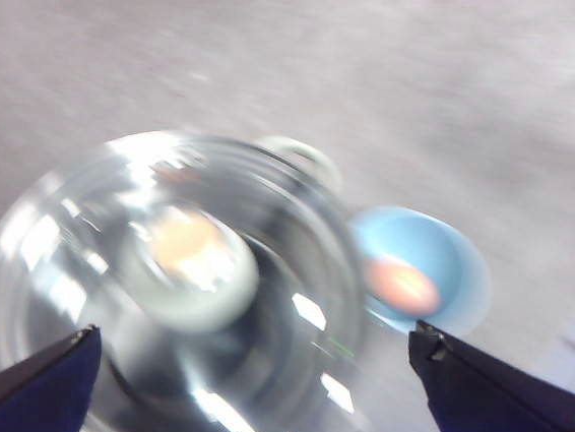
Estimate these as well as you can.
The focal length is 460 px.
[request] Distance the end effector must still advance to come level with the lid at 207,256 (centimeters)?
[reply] 11.4
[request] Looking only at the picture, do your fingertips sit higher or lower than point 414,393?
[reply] higher
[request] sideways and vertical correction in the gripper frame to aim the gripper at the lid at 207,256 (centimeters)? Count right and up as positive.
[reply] [-2.7, -2.1]
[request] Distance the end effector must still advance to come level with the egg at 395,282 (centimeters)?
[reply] 26.1
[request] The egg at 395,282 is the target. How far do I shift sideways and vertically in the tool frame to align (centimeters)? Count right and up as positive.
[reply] [12.4, -10.4]
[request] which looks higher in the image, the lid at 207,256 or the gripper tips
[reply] the lid at 207,256
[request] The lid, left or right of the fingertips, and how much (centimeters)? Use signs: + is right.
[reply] -2.7
